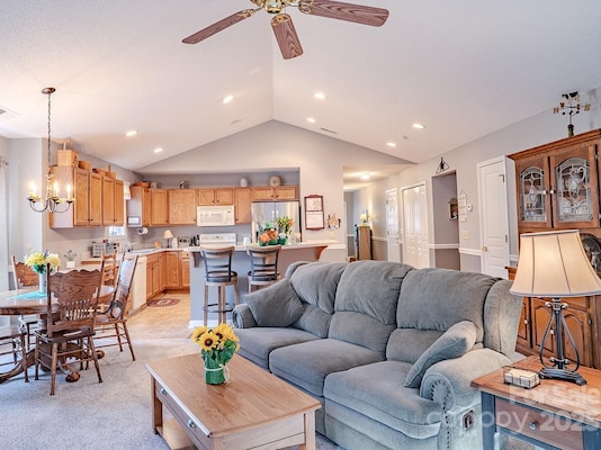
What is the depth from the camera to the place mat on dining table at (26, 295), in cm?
385.4
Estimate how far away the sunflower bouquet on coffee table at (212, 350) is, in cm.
234.6
